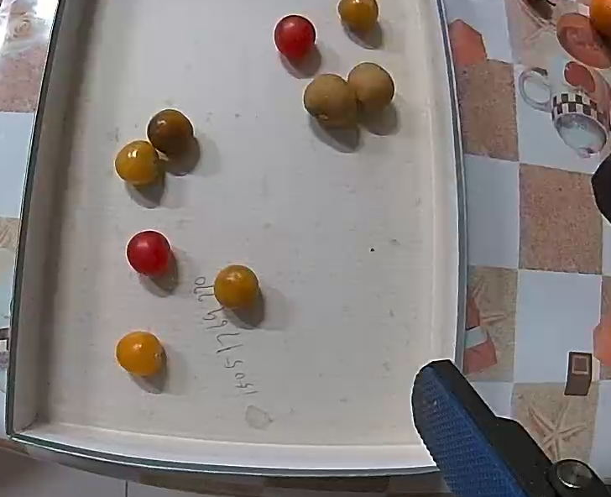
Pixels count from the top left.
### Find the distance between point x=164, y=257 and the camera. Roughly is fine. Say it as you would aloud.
Twenty-four centimetres

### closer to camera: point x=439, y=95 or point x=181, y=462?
Point x=181, y=462

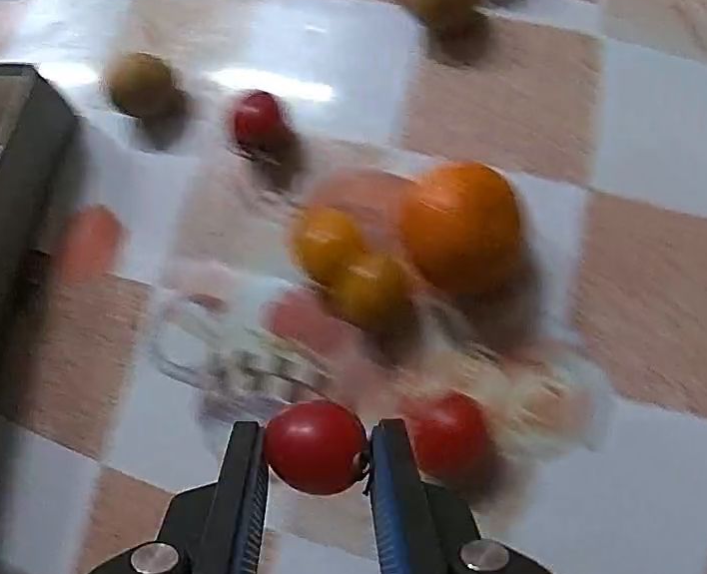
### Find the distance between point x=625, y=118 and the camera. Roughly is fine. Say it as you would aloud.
Nineteen centimetres

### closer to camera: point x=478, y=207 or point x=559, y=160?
Point x=478, y=207

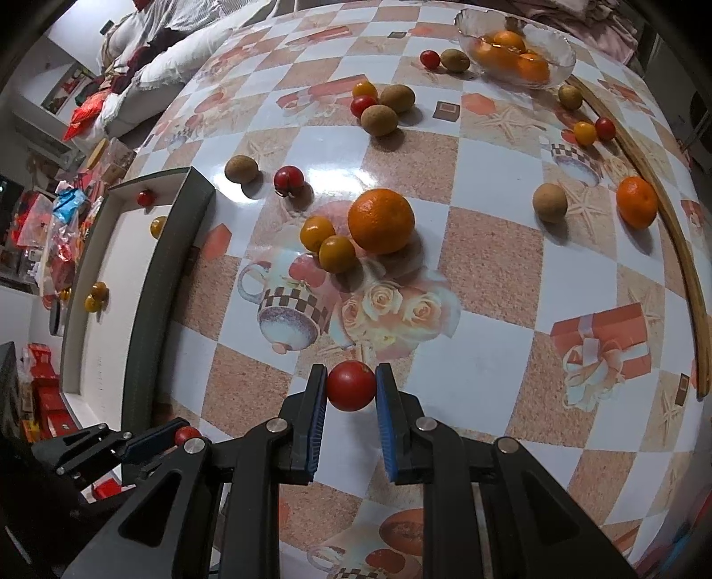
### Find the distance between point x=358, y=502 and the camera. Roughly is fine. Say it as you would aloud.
Fourteen centimetres

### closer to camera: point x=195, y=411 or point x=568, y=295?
Point x=568, y=295

